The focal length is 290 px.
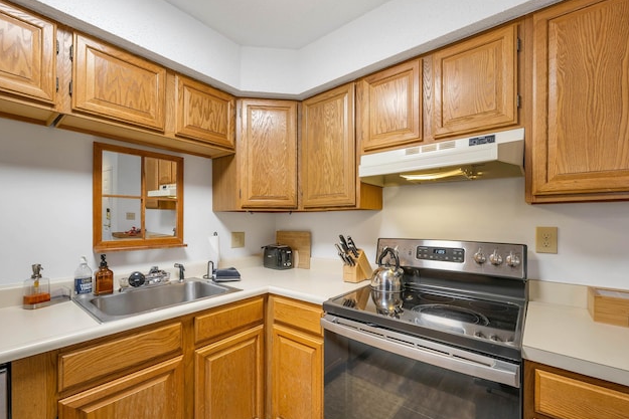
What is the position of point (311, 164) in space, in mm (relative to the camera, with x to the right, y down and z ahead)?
(-18, -296, 1865)

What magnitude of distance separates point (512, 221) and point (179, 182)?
1.94 meters

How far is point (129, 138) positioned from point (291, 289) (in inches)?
48.9

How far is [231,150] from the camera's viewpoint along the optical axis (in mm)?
1856

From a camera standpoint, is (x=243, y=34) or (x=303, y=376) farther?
(x=243, y=34)

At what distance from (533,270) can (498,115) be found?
2.45 ft

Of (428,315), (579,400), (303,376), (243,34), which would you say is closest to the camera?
(579,400)

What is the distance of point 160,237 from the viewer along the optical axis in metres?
1.78

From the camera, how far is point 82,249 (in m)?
1.48

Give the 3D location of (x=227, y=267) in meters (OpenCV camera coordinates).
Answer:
(-0.63, 0.43, 2.09)

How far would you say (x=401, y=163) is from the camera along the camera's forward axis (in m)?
1.29

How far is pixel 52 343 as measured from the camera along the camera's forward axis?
36.1 inches

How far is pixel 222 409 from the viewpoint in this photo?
55.3 inches

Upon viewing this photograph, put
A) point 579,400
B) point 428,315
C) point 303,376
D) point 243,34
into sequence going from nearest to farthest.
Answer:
1. point 579,400
2. point 428,315
3. point 303,376
4. point 243,34

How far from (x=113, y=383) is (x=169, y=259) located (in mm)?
850

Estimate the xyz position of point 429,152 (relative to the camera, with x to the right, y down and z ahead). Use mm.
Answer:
(492, -246, 1220)

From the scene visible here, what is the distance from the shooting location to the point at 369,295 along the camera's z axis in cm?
147

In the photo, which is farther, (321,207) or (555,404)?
(321,207)

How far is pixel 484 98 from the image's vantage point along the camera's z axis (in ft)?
4.12

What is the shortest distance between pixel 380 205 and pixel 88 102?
1.59m

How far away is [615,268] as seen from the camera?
118cm

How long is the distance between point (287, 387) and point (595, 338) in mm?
1321

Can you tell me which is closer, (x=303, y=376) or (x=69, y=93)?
(x=69, y=93)
